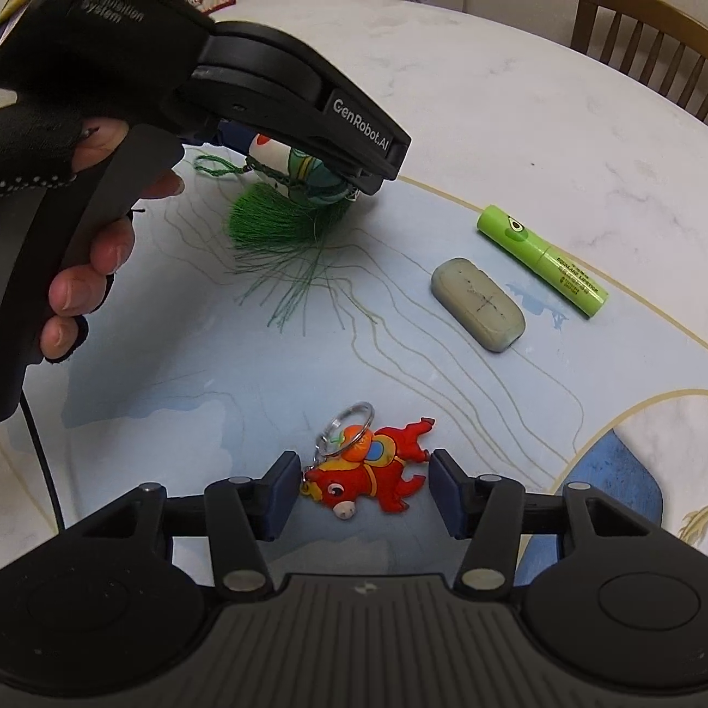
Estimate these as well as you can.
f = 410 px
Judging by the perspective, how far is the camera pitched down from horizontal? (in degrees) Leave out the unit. 68
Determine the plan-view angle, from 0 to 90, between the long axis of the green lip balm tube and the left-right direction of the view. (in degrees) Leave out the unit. 45
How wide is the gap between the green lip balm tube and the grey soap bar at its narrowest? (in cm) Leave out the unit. 2.6
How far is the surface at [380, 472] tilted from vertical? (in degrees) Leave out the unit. 84
